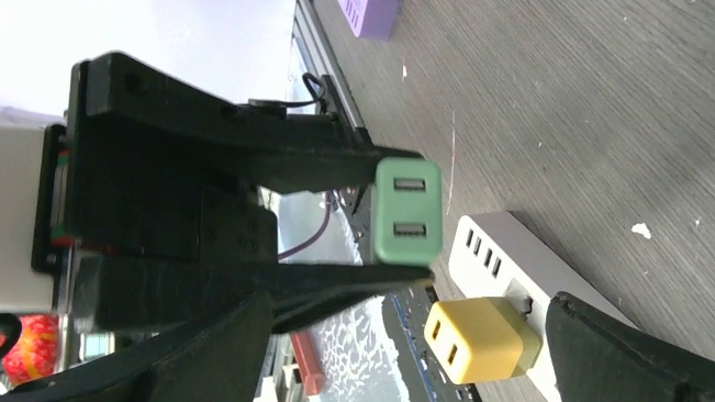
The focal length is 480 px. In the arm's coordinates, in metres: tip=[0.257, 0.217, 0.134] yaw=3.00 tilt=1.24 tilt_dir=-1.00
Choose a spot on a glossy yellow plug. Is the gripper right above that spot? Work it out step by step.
Glossy yellow plug: at (481, 339)
Spot straight below the gripper: (662, 273)
Offset right in the picture: about -0.050 m
Offset up in the picture: about -0.034 m
Picture right, in the arm's axes = (cos(yaw), sin(yaw)) = (cos(3.00), sin(3.00)) = (-0.990, 0.141)
Picture up, in the arm's axes = (-sin(yaw), cos(yaw)) = (-0.141, -0.990)
Move = offset right * picture right + offset up * picture up = -0.050 * (-0.990, 0.141) + (-0.034) * (-0.141, -0.990) = (0.054, 0.027) m
New position = tip + move = (0.257, 0.217) + (0.054, 0.027) = (0.311, 0.244) m
Length of the move = sqrt(0.054^2 + 0.027^2) = 0.060 m
Lined up (within 0.02 m)? 0.060 >= 0.02, so no
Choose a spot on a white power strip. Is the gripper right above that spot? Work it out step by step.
White power strip: at (493, 259)
Spot straight below the gripper: (662, 273)
Offset right in the picture: about -0.086 m
Offset up in the picture: about -0.001 m
Picture right, in the arm's axes = (cos(yaw), sin(yaw)) = (cos(3.00), sin(3.00)) = (-0.990, 0.141)
Picture up, in the arm's axes = (-sin(yaw), cos(yaw)) = (-0.141, -0.990)
Move = offset right * picture right + offset up * picture up = -0.086 * (-0.990, 0.141) + (-0.001) * (-0.141, -0.990) = (0.085, -0.011) m
New position = tip + move = (0.257, 0.217) + (0.085, -0.011) = (0.342, 0.206) m
Length of the move = sqrt(0.085^2 + (-0.011)^2) = 0.086 m
Lined up (within 0.02 m)? 0.086 >= 0.02, so no
